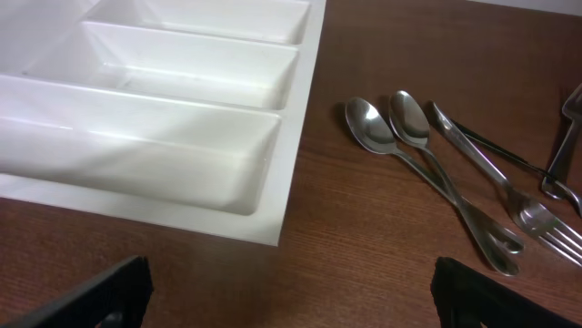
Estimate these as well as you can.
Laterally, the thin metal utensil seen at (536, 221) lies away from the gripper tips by 21.0 cm to the right.
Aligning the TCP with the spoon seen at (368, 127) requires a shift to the right.
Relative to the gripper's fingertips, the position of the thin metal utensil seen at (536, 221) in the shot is higher.
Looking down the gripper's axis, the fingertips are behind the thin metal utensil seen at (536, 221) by 13.4 cm.
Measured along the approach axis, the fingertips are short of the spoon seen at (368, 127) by 20.4 cm.
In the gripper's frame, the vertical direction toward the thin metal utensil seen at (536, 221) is down.
